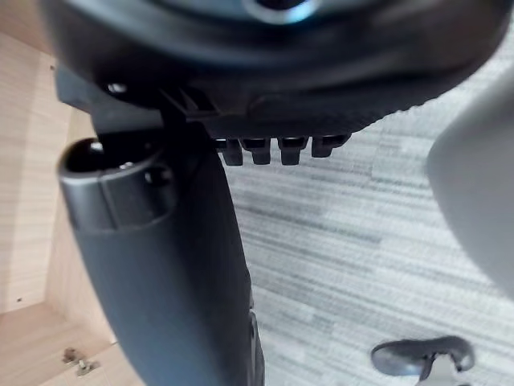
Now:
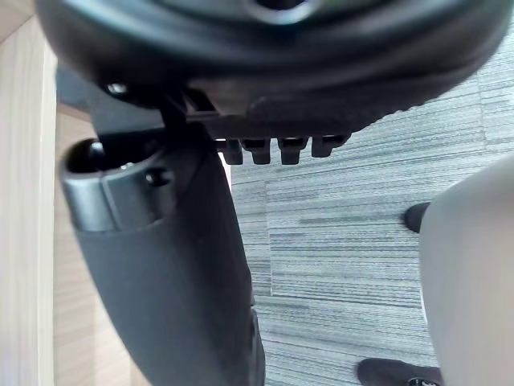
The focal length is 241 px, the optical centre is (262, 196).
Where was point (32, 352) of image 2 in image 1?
out of view
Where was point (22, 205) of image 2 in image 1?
out of view
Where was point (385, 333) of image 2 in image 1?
hidden
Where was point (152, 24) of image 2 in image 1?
on the gripper
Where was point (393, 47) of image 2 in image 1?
on the gripper
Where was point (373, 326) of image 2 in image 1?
hidden
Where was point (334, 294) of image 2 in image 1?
hidden
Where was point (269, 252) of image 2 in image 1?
hidden
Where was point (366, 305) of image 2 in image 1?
hidden
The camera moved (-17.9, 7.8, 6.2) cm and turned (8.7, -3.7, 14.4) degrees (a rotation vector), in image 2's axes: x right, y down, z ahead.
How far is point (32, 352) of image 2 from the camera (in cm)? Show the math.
In image 1: out of view, so can't triangulate
Depth by eye ~ 29.7 cm
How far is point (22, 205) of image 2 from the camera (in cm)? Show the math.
In image 1: out of view, so can't triangulate
Depth by eye ~ 32.9 cm
